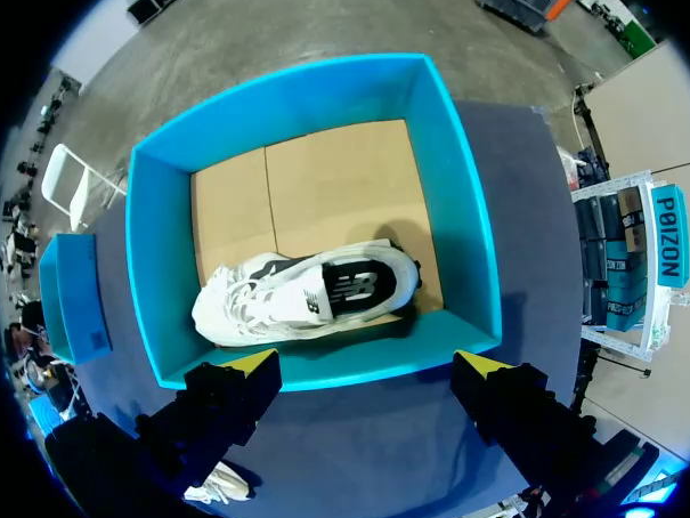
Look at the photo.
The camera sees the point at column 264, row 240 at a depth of 32 cm.
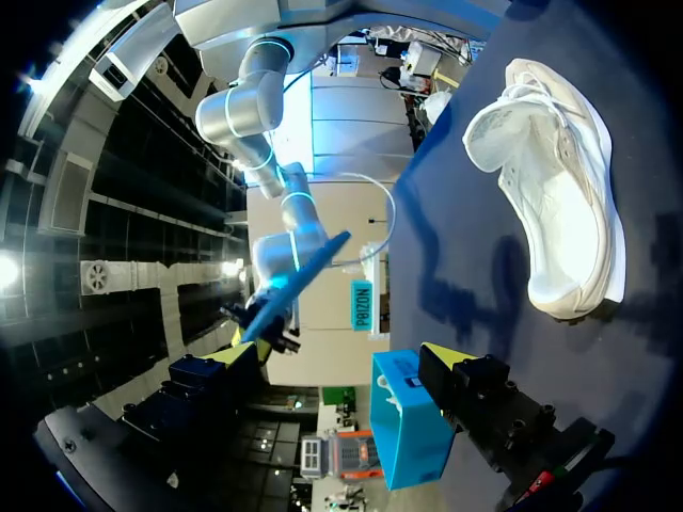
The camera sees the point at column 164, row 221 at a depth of 419 cm.
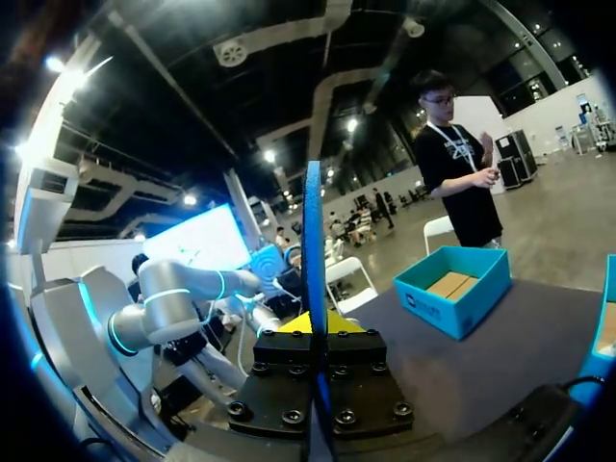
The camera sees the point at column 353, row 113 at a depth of 589 cm.
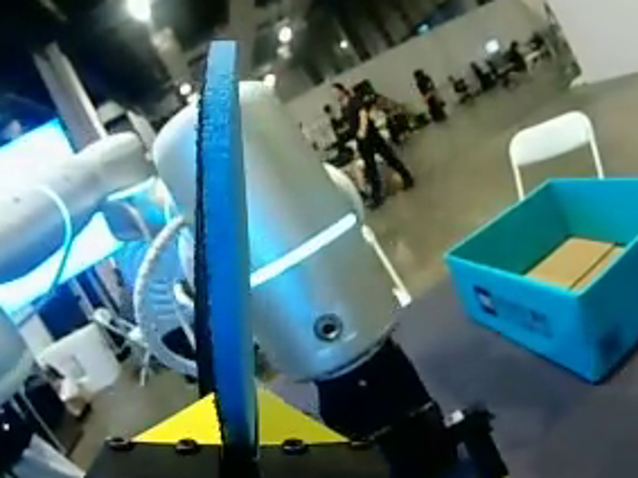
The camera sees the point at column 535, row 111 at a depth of 542 cm.
